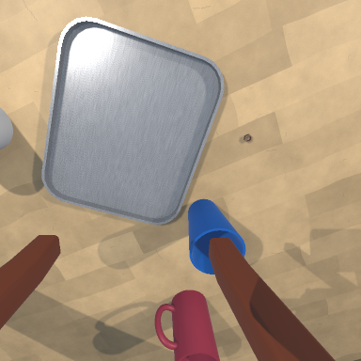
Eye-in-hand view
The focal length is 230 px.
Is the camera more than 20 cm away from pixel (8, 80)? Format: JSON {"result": true}
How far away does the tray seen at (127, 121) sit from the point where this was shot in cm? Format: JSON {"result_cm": 30.4}
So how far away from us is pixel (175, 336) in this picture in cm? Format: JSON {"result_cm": 35.9}
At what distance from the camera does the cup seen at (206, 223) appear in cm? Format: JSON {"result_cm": 28.1}
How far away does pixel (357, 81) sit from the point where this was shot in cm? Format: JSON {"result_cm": 31.8}
